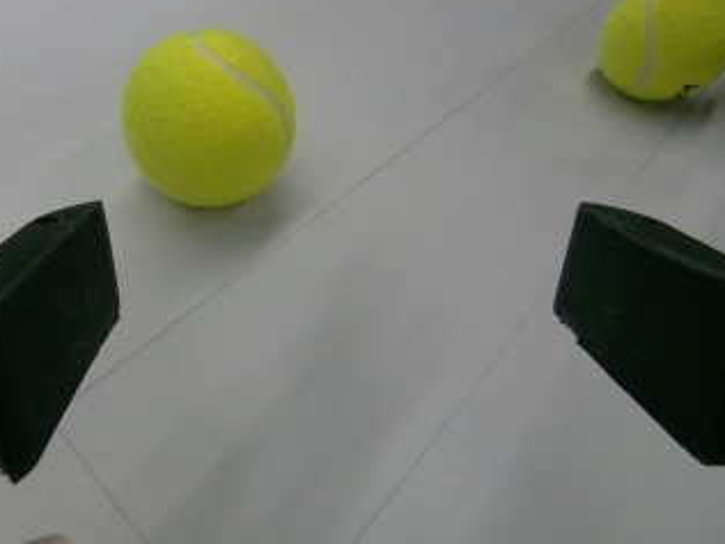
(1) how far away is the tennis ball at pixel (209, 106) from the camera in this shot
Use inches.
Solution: 6.6in
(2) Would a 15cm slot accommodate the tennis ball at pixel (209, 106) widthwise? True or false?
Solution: true
